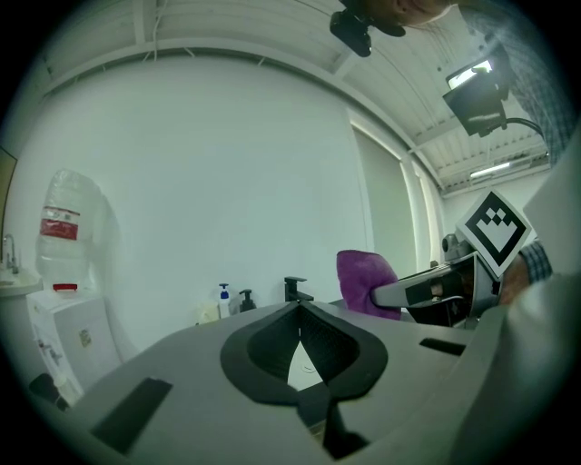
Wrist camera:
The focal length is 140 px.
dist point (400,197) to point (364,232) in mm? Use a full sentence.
As the crow flies, point (400,197) to point (364,232) is 1441 mm.
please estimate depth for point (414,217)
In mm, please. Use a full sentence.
From the look of it, point (414,217) is 1911 mm from the camera.
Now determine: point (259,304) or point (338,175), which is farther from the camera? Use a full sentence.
Of point (259,304) and point (338,175), the one sitting further away is point (338,175).
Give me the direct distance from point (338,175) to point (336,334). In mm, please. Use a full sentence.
The direct distance between point (338,175) and point (336,334) works out to 994 mm.
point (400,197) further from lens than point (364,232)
yep
